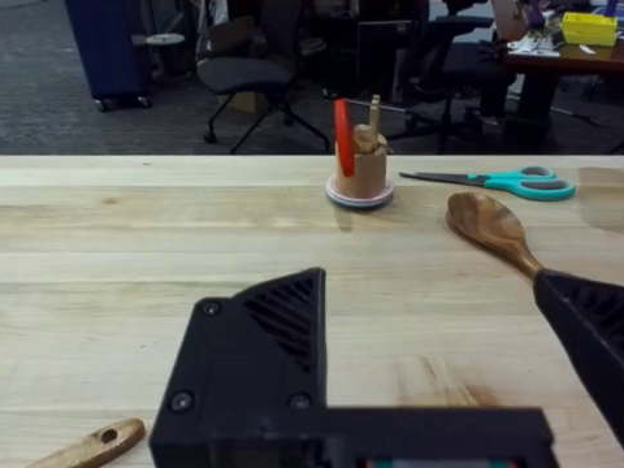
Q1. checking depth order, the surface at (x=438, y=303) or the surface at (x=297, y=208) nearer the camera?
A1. The surface at (x=438, y=303)

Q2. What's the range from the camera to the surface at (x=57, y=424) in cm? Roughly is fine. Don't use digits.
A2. Thirty-three centimetres

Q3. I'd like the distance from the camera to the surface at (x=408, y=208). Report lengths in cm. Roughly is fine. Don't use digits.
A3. Fifty-five centimetres

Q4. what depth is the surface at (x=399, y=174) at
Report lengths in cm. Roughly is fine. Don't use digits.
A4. Sixty-two centimetres

